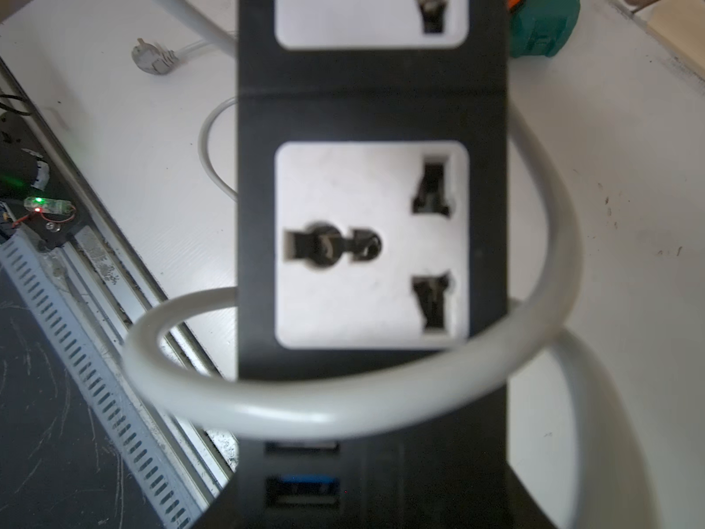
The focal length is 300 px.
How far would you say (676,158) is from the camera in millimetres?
357

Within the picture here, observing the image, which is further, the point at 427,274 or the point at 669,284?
the point at 669,284

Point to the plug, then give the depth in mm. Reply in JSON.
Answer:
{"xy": [154, 57], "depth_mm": 425}

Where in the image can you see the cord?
(304, 411)

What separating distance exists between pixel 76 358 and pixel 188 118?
0.315 metres

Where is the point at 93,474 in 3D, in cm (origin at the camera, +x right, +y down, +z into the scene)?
(-29.4, 22.2, 35.7)

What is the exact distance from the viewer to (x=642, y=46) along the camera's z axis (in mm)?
382

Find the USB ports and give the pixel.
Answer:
(303, 492)

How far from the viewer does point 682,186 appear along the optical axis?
0.351m

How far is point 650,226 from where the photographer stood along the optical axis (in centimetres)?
34.7

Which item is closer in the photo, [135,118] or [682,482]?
[682,482]

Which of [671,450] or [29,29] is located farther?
[29,29]

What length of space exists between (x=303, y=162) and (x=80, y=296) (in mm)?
480

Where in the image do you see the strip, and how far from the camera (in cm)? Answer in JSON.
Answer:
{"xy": [372, 113], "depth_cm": 5.7}

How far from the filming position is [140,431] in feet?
1.172

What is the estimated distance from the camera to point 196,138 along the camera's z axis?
40.7cm

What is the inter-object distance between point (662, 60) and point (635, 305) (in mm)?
321

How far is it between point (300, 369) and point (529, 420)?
1.219 ft

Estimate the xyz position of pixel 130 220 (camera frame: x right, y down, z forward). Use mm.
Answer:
(-286, -53, 398)

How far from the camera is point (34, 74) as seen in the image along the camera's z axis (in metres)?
0.441

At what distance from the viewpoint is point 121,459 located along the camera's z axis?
1.166 ft
